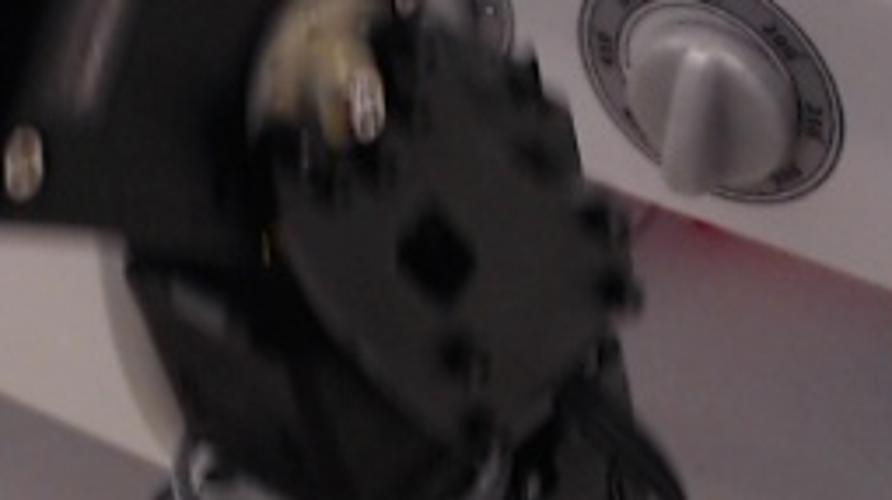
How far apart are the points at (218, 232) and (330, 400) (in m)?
0.03
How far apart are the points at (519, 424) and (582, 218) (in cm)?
3.2
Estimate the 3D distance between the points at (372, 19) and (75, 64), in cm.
3.3
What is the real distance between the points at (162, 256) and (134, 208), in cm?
3.7
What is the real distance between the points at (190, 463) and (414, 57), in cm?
7.3
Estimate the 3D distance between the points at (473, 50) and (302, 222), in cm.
5.5
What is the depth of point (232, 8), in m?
0.18
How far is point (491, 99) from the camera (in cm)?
23.6
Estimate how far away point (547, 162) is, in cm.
23.4
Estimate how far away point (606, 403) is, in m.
0.26
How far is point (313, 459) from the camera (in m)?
0.23
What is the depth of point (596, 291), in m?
0.24
